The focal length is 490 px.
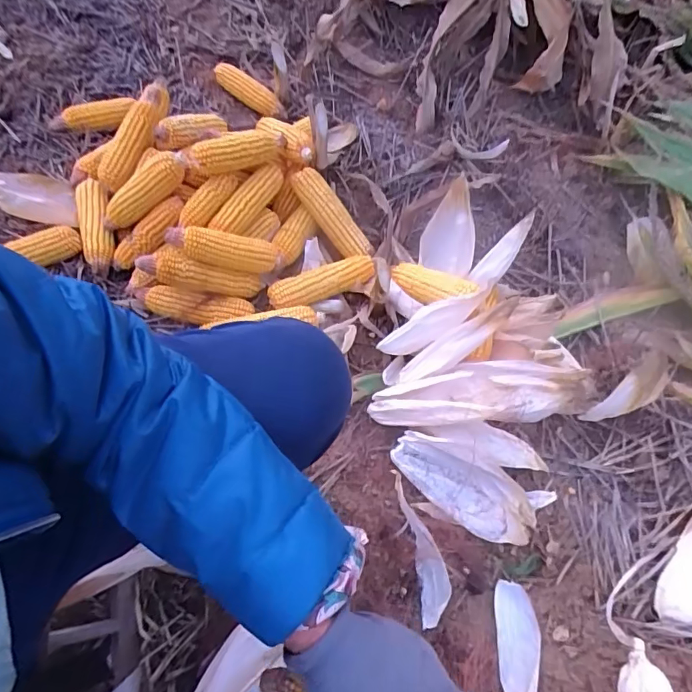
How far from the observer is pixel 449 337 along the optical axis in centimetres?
75.9

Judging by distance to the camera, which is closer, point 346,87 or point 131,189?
point 131,189

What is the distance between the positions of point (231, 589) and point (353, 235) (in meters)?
0.738

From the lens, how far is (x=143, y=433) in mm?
288

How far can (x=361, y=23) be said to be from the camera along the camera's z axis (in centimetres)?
134.8

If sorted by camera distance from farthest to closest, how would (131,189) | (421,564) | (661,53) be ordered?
(661,53), (131,189), (421,564)

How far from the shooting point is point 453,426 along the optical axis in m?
0.716

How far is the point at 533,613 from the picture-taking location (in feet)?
2.099

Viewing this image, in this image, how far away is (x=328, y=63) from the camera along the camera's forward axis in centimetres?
123.4

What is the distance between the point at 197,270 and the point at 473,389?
0.478 meters

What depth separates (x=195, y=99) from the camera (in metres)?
1.224

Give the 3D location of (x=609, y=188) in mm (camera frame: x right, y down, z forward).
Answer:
(568, -340, 1062)

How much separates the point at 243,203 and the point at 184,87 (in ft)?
1.938

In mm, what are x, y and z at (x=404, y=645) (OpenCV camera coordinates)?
(36, 187, 307)

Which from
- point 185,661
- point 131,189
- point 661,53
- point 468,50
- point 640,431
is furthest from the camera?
point 468,50

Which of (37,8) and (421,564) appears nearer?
(421,564)

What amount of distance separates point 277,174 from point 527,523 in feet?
2.310

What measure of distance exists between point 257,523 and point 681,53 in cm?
139.0

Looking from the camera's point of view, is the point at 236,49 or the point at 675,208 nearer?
the point at 675,208

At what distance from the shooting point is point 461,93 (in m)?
1.105

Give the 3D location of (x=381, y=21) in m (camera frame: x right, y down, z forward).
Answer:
(0.092, -0.856, 1.299)

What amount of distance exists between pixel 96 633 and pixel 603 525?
0.668 metres

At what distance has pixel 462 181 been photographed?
2.714ft
